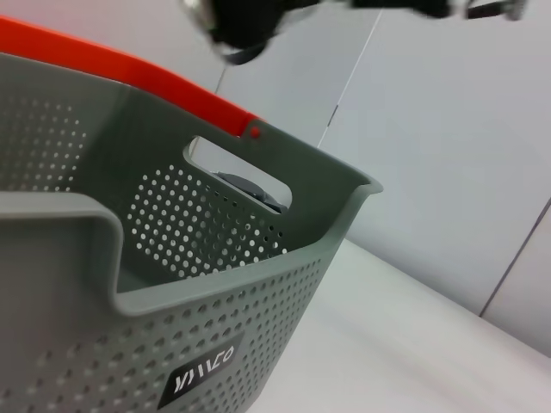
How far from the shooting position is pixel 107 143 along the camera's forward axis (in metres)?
0.463

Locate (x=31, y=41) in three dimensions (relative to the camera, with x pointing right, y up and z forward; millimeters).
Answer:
(-167, 119, 372)

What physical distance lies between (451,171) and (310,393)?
0.551 meters

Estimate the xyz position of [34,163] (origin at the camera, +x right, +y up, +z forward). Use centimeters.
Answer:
(-18.6, 3.7, 42.0)

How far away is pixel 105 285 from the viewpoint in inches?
5.79

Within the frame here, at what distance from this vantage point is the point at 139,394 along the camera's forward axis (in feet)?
0.674

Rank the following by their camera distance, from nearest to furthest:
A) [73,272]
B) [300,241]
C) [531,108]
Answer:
[73,272] → [300,241] → [531,108]

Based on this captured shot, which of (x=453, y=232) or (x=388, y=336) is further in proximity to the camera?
(x=453, y=232)

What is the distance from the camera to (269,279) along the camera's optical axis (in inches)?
9.39

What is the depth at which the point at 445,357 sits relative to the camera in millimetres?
635

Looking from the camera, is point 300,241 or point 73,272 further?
point 300,241

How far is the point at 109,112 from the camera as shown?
45.3 centimetres

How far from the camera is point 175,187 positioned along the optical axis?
46.5 cm

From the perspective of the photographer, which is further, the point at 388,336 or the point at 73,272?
the point at 388,336

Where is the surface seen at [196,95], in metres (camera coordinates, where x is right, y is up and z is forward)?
(-0.063, 0.100, 0.453)

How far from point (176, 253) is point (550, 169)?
62.7cm

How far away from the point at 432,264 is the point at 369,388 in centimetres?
45.8

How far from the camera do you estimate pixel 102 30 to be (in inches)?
18.16

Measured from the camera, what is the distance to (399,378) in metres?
0.537

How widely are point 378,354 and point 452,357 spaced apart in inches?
5.27

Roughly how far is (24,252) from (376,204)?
851 millimetres

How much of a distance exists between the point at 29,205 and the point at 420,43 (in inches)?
33.81

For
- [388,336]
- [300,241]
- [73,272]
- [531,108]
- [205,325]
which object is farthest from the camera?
[531,108]
